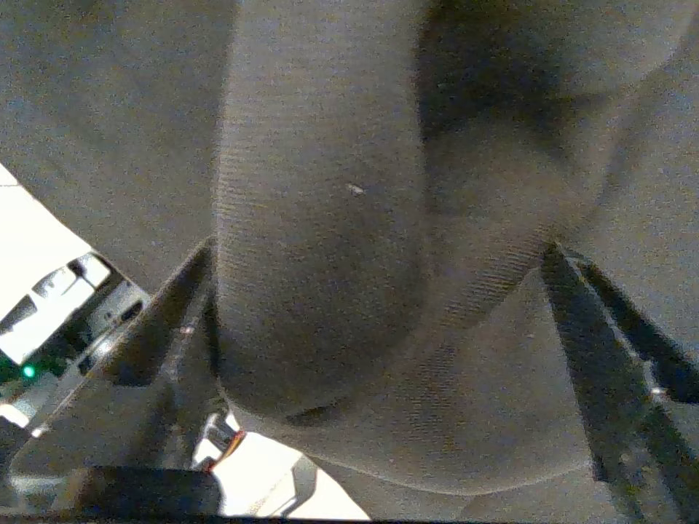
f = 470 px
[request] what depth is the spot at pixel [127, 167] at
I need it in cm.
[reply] 15.5
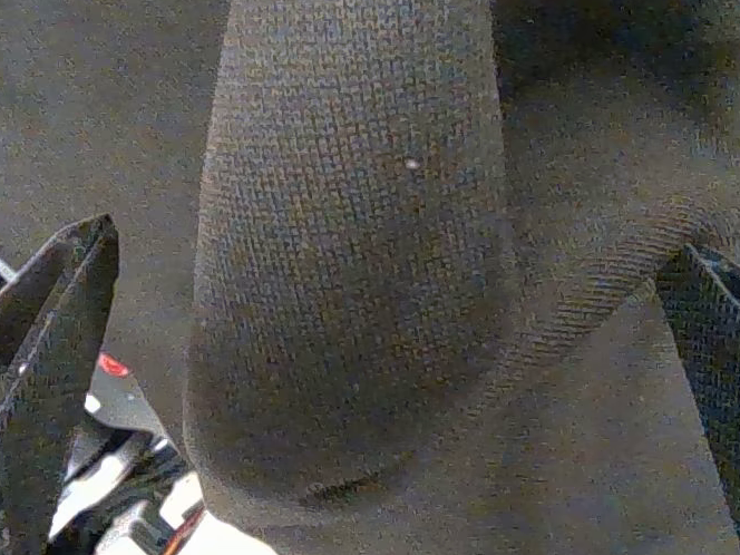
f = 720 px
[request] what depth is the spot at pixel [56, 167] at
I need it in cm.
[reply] 15.7
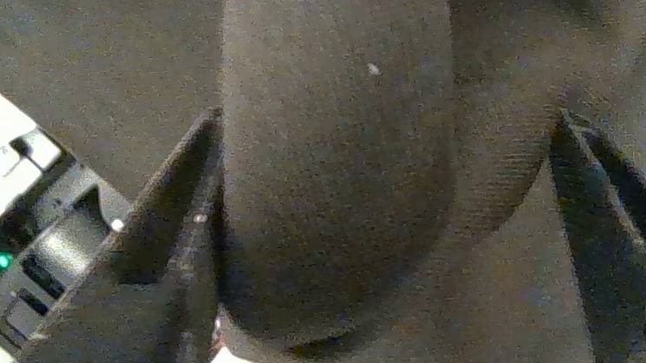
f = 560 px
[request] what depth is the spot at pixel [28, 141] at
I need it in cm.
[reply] 62.1
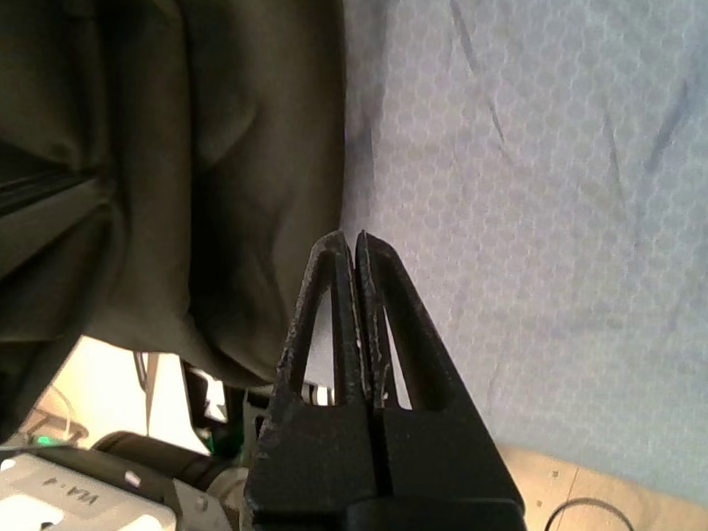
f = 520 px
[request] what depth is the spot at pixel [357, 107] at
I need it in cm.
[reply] 22.7
